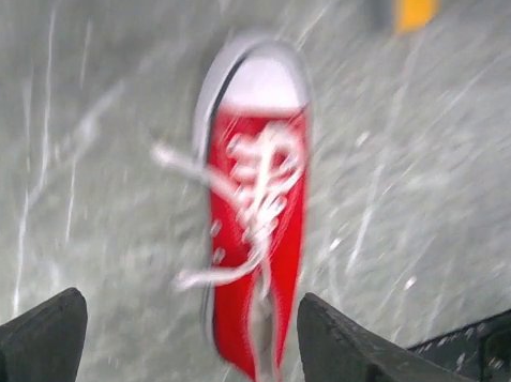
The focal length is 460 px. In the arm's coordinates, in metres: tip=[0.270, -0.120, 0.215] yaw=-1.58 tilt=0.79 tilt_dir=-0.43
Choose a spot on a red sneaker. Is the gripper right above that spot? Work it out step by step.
Red sneaker: at (253, 119)
Spot straight below the gripper: (96, 216)
Gap right in the image ~ 0.099 m
Gap up in the image ~ 0.069 m
Image right, in the arm's axes = (cos(yaw), sin(yaw)) = (cos(-1.58), sin(-1.58)) = (-0.009, -1.000)
Image up, in the arm's axes = (-sin(yaw), cos(yaw)) = (1.000, -0.009)
Move = gap right * image right + gap up * image up = 0.099 * (-0.009, -1.000) + 0.069 * (1.000, -0.009) = (0.068, -0.100) m
Goal = tip + move = (0.270, -0.120) + (0.068, -0.100) = (0.338, -0.220) m
Length of the move = sqrt(0.068**2 + (-0.100)**2) = 0.121 m
Lined up (within 0.02 m)? 0.121 >= 0.02, so no
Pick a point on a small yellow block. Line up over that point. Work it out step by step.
Small yellow block: at (423, 4)
Spot straight below the gripper: (96, 216)
Gap right in the image ~ 0.258 m
Gap up in the image ~ 0.166 m
Image right, in the arm's axes = (cos(yaw), sin(yaw)) = (cos(-1.58), sin(-1.58)) = (-0.009, -1.000)
Image up, in the arm's axes = (-sin(yaw), cos(yaw)) = (1.000, -0.009)
Move = gap right * image right + gap up * image up = 0.258 * (-0.009, -1.000) + 0.166 * (1.000, -0.009) = (0.164, -0.259) m
Goal = tip + move = (0.270, -0.120) + (0.164, -0.259) = (0.434, -0.379) m
Length of the move = sqrt(0.164**2 + (-0.259)**2) = 0.307 m
Lined up before the move (within 0.02 m)? 0.307 >= 0.02, so no
